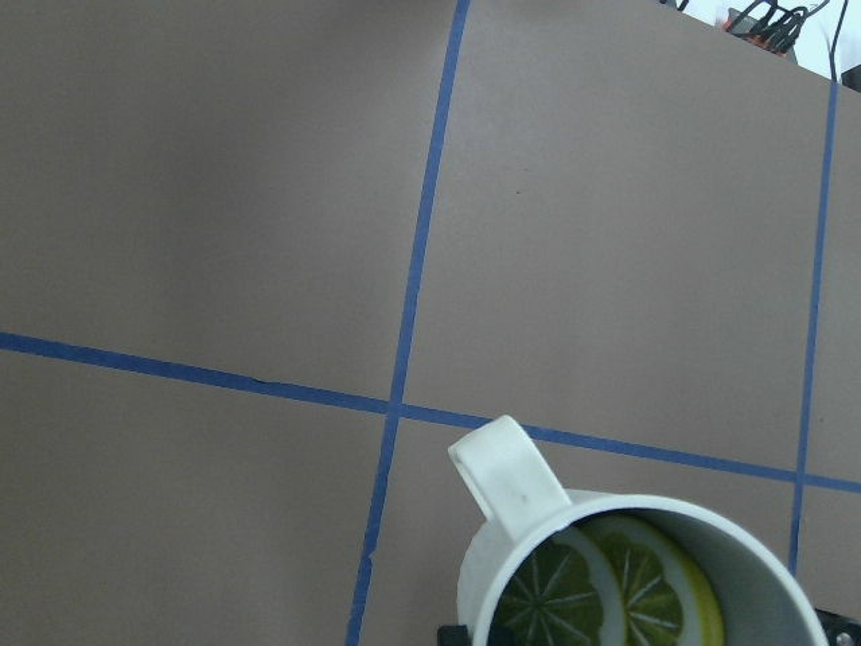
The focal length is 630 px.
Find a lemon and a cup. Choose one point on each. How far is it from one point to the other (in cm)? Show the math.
Lemon: at (670, 602), depth ≈ 22.1 cm
Cup: at (525, 504), depth ≈ 19.6 cm
Difference across the image ≈ 7.0 cm
Depth difference = 22.1 − 19.6 = 2.5 cm
Distance = √(difference across the image² + depth difference²) = √(7.0² + 2.5²) = 7.4 cm
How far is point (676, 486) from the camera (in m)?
0.53
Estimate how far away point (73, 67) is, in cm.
40.3
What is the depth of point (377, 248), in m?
0.46
